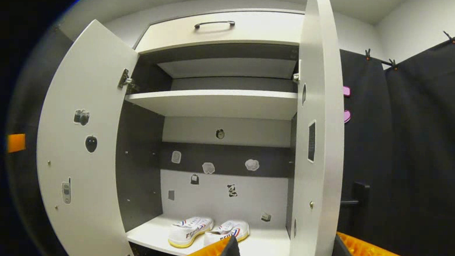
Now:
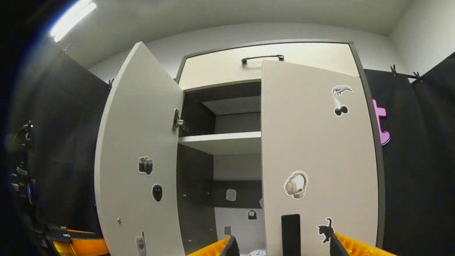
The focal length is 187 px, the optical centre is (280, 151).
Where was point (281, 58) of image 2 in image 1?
[232, 23]
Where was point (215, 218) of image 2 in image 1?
[160, 181]
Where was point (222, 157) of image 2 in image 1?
[174, 118]
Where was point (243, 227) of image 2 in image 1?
[185, 191]
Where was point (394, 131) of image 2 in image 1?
[355, 111]
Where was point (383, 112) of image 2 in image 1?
[347, 92]
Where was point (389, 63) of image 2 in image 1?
[365, 47]
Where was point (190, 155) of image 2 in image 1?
[137, 114]
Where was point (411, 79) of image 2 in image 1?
[386, 65]
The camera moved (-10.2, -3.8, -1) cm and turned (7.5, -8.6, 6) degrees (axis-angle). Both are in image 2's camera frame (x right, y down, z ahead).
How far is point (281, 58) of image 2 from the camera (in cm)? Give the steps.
Same point in image 1: (232, 23)
Lens distortion: too large to triangulate
Depth by eye ≈ 43.9 cm
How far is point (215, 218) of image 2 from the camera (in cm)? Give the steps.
Same point in image 1: (160, 181)
Lens distortion: too large to triangulate
Depth by eye ≈ 67.2 cm
